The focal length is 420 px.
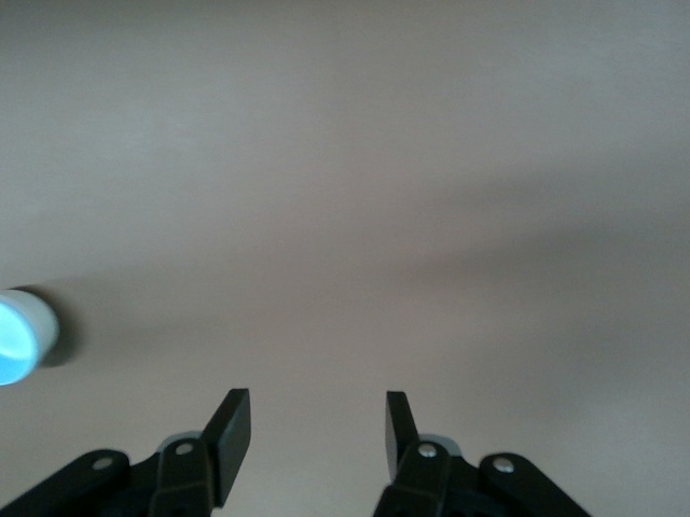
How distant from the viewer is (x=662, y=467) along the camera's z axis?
24.05 inches

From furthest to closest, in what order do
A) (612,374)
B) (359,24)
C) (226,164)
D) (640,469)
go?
(640,469)
(612,374)
(226,164)
(359,24)

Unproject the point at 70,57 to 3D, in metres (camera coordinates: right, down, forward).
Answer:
(-0.322, -0.235, 0.479)

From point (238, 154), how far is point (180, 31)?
14.8 centimetres

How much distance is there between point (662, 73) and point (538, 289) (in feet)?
0.93

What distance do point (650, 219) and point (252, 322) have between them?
52.5 cm

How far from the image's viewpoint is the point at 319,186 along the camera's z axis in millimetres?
513

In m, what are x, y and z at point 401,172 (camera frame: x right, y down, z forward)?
(0.065, -0.106, 0.507)

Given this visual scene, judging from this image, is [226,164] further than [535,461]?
No

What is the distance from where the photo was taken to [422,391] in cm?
58.5

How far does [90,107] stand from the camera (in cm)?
49.4

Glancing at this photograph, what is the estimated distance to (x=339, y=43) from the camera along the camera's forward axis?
1.543ft

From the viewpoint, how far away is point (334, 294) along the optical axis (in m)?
0.55

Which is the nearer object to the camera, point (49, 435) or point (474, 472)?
point (474, 472)

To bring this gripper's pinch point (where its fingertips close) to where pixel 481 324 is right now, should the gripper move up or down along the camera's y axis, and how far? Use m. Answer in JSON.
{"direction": "down", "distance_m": 0.027}

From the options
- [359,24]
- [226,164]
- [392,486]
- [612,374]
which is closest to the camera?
[392,486]

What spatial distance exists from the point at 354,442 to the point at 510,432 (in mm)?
227

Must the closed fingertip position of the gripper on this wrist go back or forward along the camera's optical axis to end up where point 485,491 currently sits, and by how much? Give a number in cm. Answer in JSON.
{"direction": "back", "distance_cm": 6.0}

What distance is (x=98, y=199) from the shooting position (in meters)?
0.52

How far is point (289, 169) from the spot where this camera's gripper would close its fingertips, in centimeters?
38.9

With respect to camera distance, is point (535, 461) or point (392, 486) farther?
point (535, 461)

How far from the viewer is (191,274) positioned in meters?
0.55

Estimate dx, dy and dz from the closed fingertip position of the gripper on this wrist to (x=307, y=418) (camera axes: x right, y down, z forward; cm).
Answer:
(-4.7, 16.9, 43.6)

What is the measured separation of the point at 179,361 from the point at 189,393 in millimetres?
52

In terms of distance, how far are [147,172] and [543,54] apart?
19.25 inches

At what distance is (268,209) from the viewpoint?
1.712ft

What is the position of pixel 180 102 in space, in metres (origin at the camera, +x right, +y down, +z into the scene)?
(-0.198, -0.186, 0.491)
